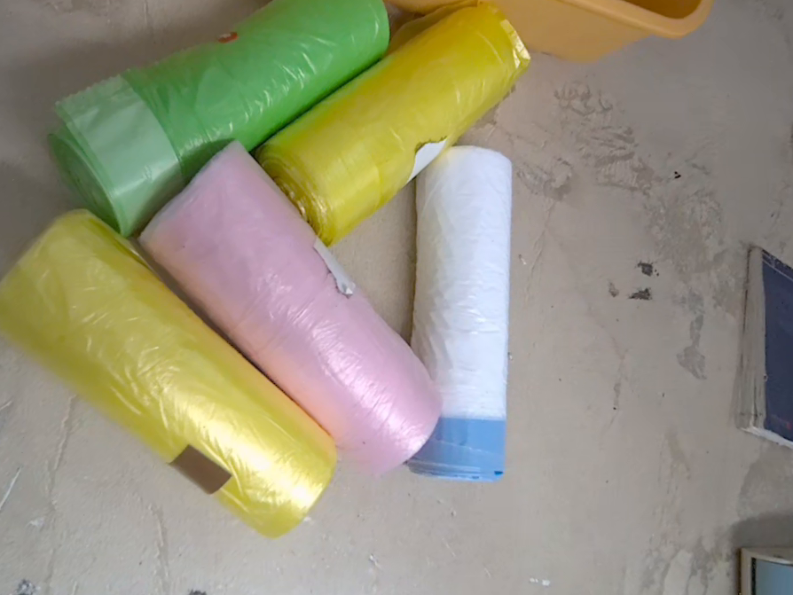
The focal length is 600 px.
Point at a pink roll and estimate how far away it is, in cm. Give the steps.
Pixel: (244, 258)
Endpoints: (184, 189), (420, 446)
Apparent size = sqrt((420 - 184)**2 + (446 - 189)**2) = 349 px
Actual size ~ 12.8 cm
Depth = focal length * actual size / apparent size = 600 * 12.8 / 349 = 22.0 cm
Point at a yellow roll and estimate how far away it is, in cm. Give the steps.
Pixel: (79, 306)
Endpoints: (23, 256), (323, 489)
Apparent size = sqrt((323 - 23)**2 + (489 - 256)**2) = 380 px
Actual size ~ 12.5 cm
Depth = focal length * actual size / apparent size = 600 * 12.5 / 380 = 19.7 cm
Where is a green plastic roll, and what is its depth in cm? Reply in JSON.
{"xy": [144, 129], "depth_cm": 20.6}
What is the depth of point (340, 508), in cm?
27.2
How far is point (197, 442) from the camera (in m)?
0.206
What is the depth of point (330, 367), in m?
0.226
